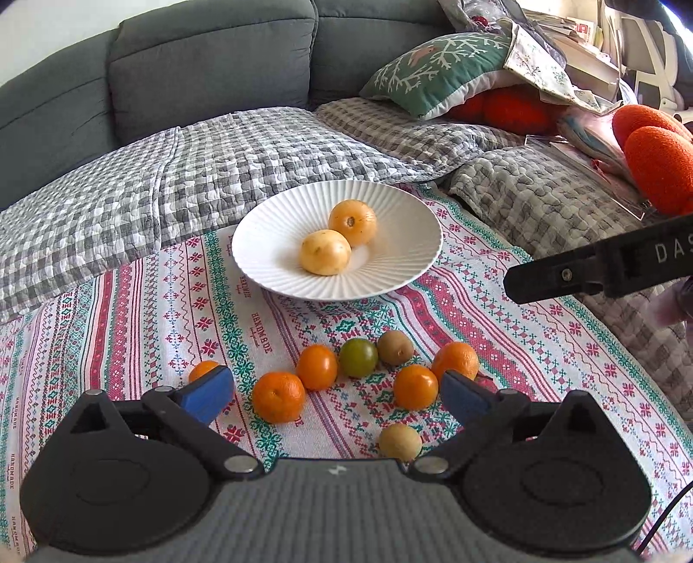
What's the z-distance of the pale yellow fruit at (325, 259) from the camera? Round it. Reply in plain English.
Relative to the camera, the pale yellow fruit at (325, 259) sits at a depth of 30 cm.

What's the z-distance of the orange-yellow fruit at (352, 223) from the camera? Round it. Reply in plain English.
Relative to the camera, the orange-yellow fruit at (352, 223) sits at a depth of 33 cm.

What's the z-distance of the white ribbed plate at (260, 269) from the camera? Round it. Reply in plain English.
Relative to the camera, the white ribbed plate at (260, 269) sits at a depth of 29 cm.

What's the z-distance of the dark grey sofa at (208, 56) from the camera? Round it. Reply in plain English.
Relative to the camera, the dark grey sofa at (208, 56) sits at a depth of 62 cm.

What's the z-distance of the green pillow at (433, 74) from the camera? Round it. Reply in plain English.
Relative to the camera, the green pillow at (433, 74) sits at a depth of 46 cm.

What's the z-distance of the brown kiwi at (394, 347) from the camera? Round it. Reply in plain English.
Relative to the camera, the brown kiwi at (394, 347) sits at a depth of 24 cm.

